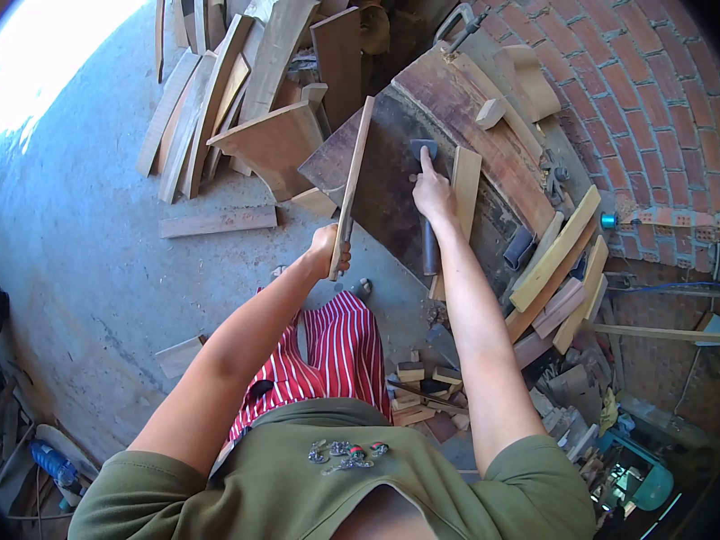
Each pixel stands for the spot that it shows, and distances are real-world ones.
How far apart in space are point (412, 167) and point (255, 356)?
434mm

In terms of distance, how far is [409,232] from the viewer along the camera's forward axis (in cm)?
52.3

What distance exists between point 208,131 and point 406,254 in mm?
835

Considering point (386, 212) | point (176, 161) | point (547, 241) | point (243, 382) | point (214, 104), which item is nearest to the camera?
point (243, 382)

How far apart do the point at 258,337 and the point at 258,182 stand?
97.7 centimetres

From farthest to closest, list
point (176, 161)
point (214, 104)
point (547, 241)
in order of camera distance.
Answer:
point (176, 161)
point (214, 104)
point (547, 241)

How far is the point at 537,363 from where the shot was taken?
2.124 feet

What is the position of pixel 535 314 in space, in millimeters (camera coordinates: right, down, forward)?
(451, 113, 600)

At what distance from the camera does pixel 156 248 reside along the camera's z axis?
101.3 cm

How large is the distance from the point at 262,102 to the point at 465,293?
80.0 centimetres

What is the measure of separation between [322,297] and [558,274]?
97.5cm

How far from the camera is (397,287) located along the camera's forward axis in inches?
53.16

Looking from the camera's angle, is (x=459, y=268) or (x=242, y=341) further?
(x=459, y=268)

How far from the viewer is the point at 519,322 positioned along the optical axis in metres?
0.595

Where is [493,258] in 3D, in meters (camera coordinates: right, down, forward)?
(0.307, -0.027, 0.585)

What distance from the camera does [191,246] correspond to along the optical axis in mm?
1053

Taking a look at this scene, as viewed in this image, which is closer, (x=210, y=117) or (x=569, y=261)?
(x=569, y=261)

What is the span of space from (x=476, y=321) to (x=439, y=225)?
6.24 inches

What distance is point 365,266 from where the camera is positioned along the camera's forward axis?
4.111 feet

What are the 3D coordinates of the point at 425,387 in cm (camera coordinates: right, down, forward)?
(35.4, 62.8, 136.9)

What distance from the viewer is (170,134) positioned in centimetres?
84.6

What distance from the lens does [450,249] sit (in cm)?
38.6

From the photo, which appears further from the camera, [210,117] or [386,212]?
[210,117]
